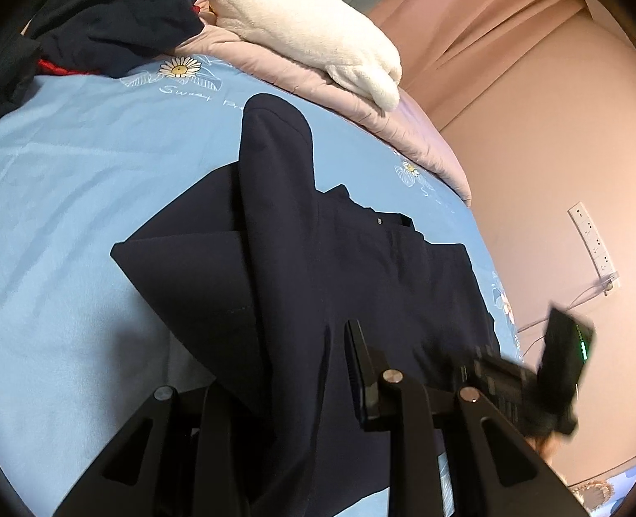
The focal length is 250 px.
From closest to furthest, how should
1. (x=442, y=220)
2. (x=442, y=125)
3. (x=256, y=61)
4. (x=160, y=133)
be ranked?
(x=160, y=133)
(x=256, y=61)
(x=442, y=220)
(x=442, y=125)

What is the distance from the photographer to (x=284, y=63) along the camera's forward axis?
1.328 ft

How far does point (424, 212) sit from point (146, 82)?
0.574m

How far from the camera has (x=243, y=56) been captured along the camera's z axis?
360 millimetres

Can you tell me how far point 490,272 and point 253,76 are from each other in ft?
2.523

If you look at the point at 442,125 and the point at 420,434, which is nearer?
the point at 420,434

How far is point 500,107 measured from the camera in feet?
3.067

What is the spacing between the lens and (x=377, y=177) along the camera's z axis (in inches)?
17.94

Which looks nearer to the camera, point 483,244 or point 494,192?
point 483,244

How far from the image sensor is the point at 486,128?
3.358ft

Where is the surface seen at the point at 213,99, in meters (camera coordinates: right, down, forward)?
(-0.159, -0.243, 0.307)

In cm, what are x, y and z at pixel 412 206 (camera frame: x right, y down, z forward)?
(19.0, -10.5, 47.9)

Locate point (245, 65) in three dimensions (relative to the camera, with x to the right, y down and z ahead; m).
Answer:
(-0.143, -0.382, 0.379)

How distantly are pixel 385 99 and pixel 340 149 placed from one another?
0.214 m

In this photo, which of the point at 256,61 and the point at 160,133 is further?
the point at 256,61

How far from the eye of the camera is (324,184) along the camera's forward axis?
34.9cm

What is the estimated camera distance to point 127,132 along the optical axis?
19.3 centimetres

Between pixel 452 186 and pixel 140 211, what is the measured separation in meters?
0.859

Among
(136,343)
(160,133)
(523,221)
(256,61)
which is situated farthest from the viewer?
(523,221)

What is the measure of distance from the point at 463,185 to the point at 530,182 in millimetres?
499

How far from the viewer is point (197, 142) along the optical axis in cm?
25.2

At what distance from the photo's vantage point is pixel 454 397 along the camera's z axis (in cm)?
6.5

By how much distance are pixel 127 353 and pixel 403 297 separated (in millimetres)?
279
